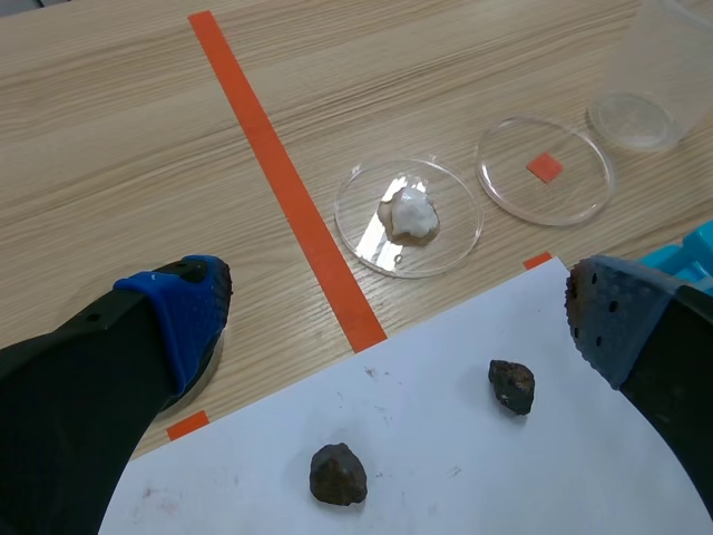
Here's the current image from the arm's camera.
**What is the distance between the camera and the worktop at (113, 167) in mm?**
291mm, roughly.

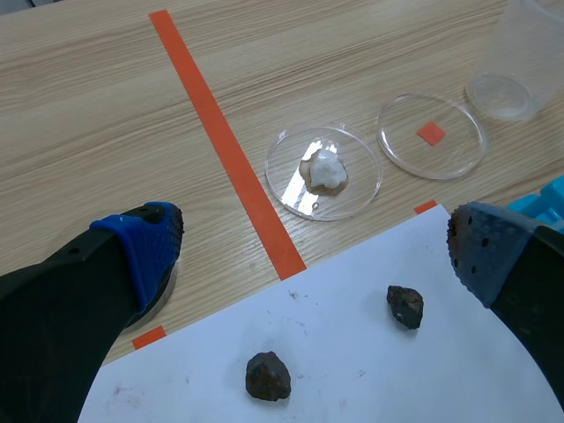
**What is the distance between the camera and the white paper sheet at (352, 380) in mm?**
209mm, roughly.

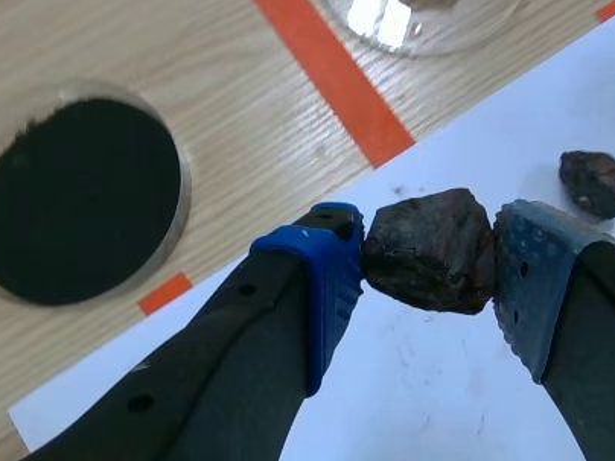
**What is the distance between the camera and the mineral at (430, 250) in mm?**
119mm, roughly.

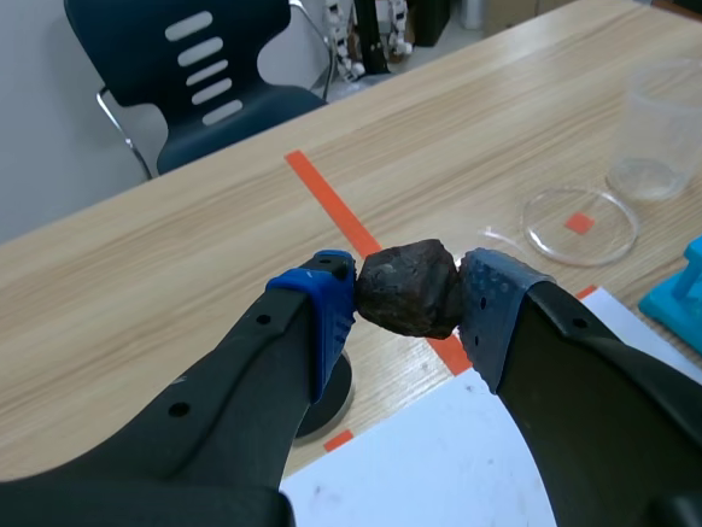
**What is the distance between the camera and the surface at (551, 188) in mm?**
439mm, roughly.

